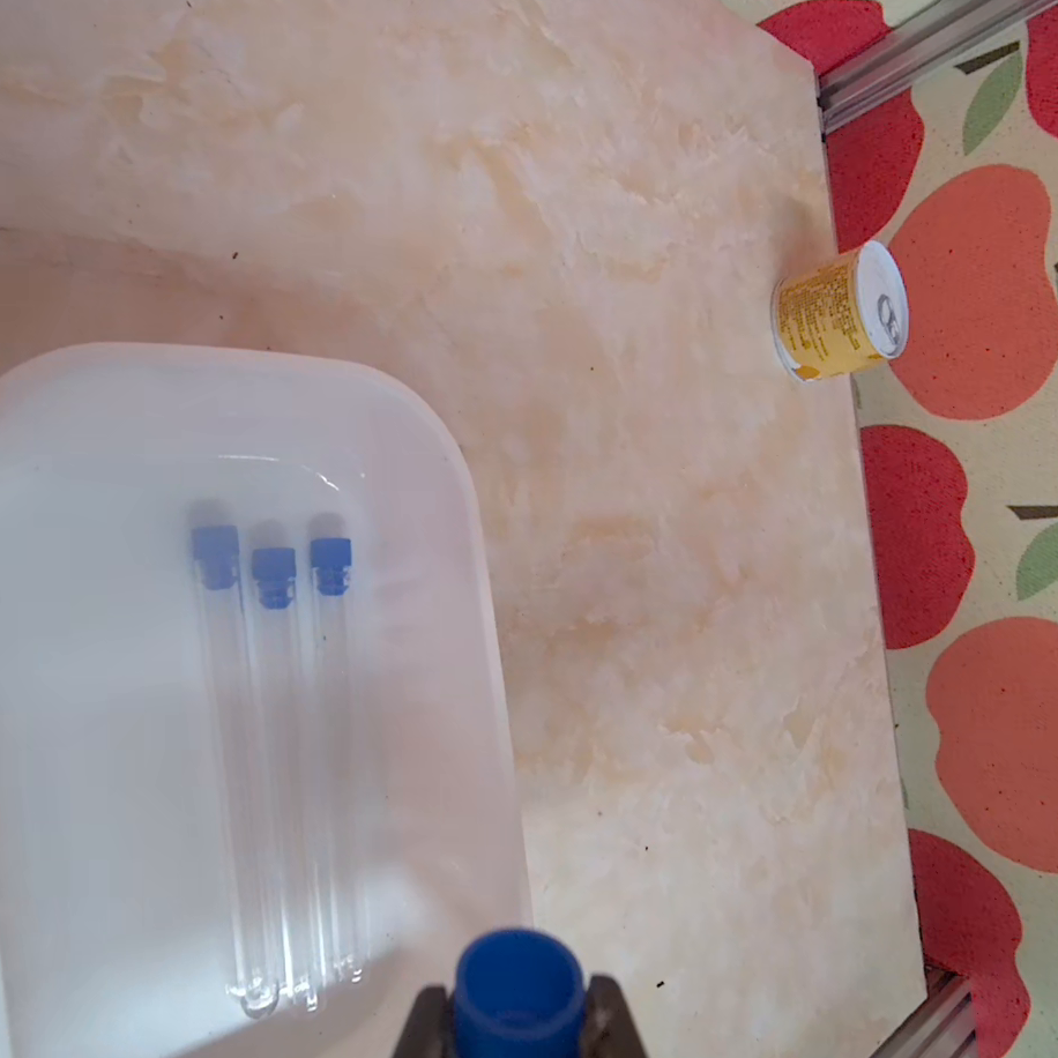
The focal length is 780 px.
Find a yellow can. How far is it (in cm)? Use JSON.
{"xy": [841, 311], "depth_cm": 52.0}
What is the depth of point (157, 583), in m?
0.267
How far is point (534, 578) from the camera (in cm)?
38.5
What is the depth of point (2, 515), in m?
0.240
